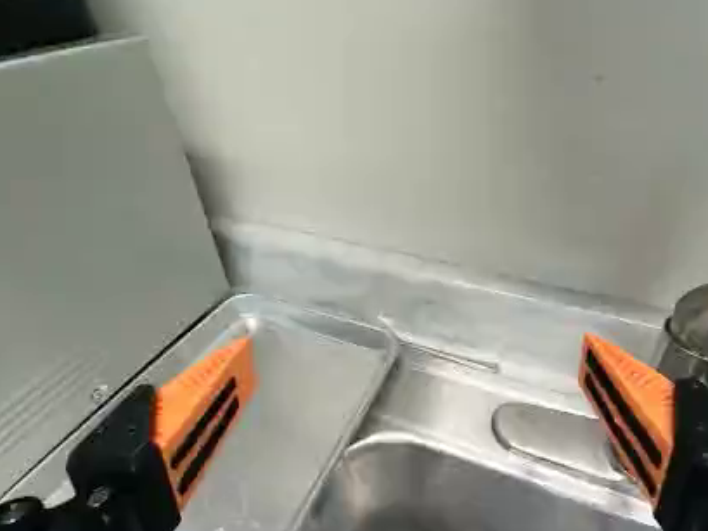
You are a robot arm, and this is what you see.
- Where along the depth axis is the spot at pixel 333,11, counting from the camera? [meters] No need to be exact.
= 0.36
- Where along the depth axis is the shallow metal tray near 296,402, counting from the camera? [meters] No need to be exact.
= 0.45
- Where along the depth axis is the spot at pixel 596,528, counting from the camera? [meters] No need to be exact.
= 0.33
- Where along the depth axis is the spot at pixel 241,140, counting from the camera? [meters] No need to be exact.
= 0.50
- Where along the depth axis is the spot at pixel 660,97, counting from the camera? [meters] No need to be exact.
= 0.28
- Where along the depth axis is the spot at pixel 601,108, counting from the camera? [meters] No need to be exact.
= 0.30
